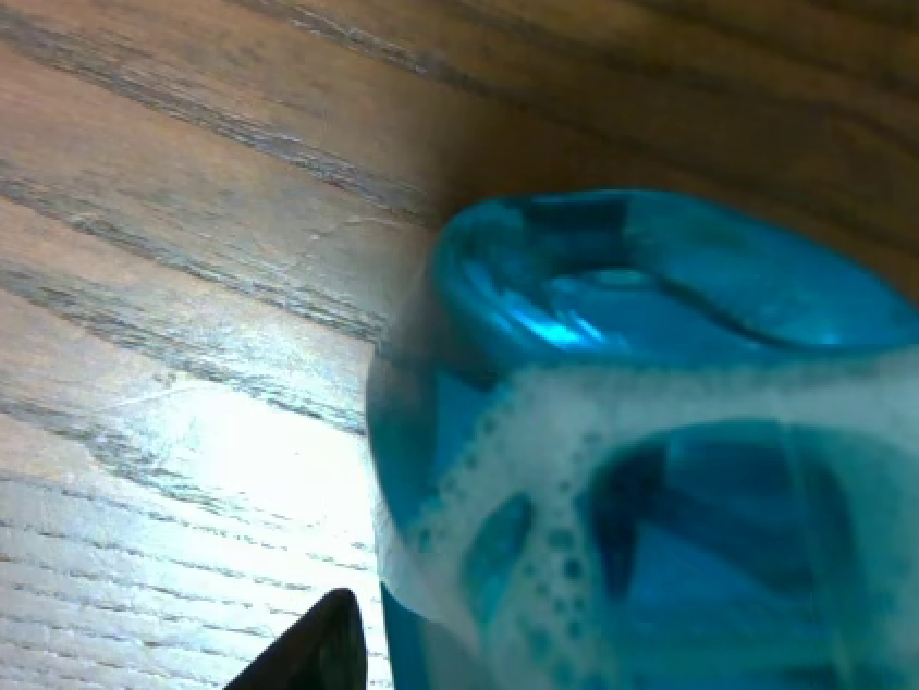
The gripper needs to line up with the bottle at (728,582); what side-to-side move does that take, in cm?
Answer:
For the bottle at (728,582): 2.3 centimetres right.
Camera distance of the bottle at (728,582), in cm?
Answer:
Estimated at 7.9 centimetres.
